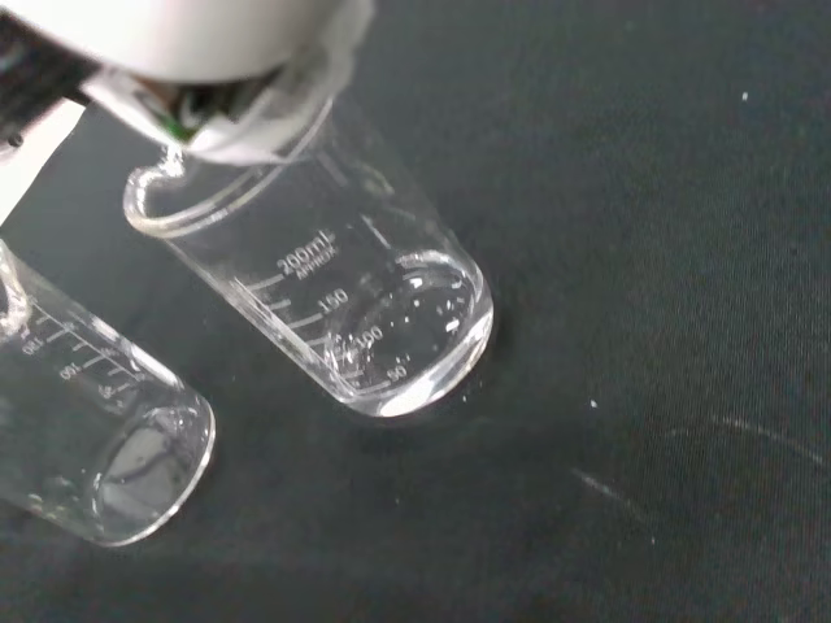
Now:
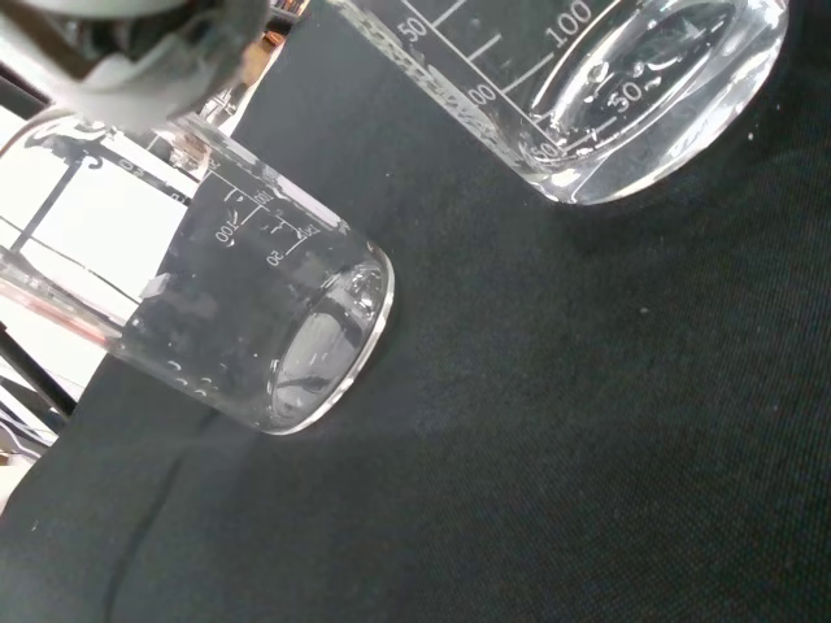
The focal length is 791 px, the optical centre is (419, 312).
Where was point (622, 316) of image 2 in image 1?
[384, 502]
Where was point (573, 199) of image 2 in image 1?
[358, 409]
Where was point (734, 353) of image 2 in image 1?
[444, 543]
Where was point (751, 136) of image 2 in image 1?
[465, 399]
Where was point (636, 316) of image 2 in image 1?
[393, 503]
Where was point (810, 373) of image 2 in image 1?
[479, 563]
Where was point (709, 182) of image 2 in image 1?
[440, 422]
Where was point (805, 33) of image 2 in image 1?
[500, 338]
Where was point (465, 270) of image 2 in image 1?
[275, 435]
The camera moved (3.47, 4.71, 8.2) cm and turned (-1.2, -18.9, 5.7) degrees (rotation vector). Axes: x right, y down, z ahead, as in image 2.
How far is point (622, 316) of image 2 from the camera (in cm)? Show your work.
Match in image 1: (384, 502)
Lens distortion: small
Without the rotation = (384, 502) rotated by (1.2, 18.9, -5.7) degrees = (670, 482)
Disparity in y = 482 - 316 = 166 px
Pixels from centre = 482 - 312 = 170 px
Depth = (focal length × move down - pixels from centre × move ahead) / disparity = (791 × 4.71 - 170 × 8.2) / 166 = (3725.61 - 1394) / 166 = 2331.61 / 166 = 14.0 cm
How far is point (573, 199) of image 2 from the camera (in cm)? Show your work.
Match in image 1: (358, 409)
Lens distortion: small
Without the rotation = (358, 409) rotated by (1.2, 18.9, -5.7) degrees = (632, 387)
Disparity in y = 387 - 199 = 188 px
Pixels from centre = 387 - 312 = 75 px
Depth = (focal length × move down - pixels from centre × move ahead) / disparity = (791 × 4.71 - 75 × 8.2) / 188 = (3725.61 - 615) / 188 = 3110.61 / 188 = 16.5 cm
